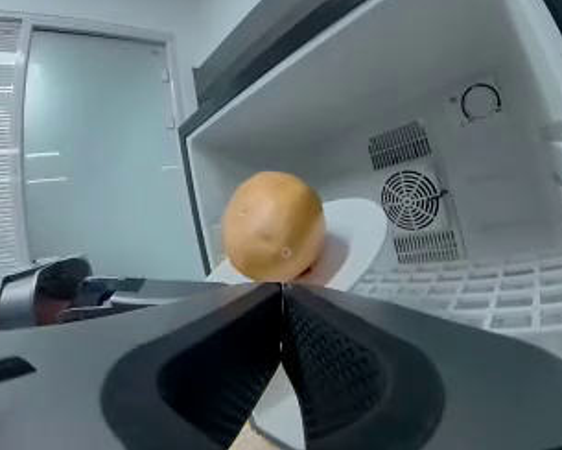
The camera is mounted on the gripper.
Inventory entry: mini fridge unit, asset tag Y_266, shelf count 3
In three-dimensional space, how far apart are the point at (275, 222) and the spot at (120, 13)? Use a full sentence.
The distance of the point at (275, 222) from the spot at (120, 13) is about 208.2 centimetres.

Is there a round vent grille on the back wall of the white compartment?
Yes, there is.

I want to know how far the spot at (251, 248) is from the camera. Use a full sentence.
The range from the camera to the spot at (251, 248) is 16.2 centimetres.

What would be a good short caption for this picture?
Gripper facing a round fruit on a plate

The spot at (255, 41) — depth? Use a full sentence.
The distance from the camera to the spot at (255, 41) is 152.8 centimetres.

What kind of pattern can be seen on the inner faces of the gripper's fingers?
They have a fine, bumpy grid-like texture.

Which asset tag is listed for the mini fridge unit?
Y_266

